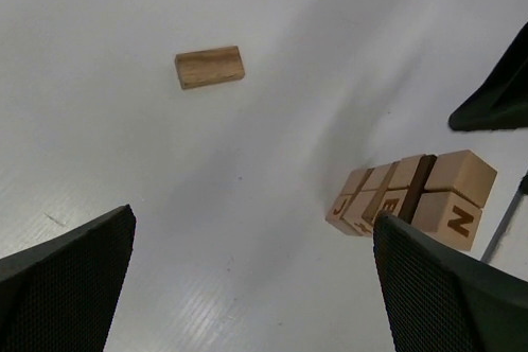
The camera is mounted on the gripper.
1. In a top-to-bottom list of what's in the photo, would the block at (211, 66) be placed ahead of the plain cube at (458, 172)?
yes
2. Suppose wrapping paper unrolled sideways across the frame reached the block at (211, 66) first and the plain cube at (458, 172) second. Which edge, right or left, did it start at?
left
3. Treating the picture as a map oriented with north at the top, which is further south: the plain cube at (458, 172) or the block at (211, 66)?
the plain cube
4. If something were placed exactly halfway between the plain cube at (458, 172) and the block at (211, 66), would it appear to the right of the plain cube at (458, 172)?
no
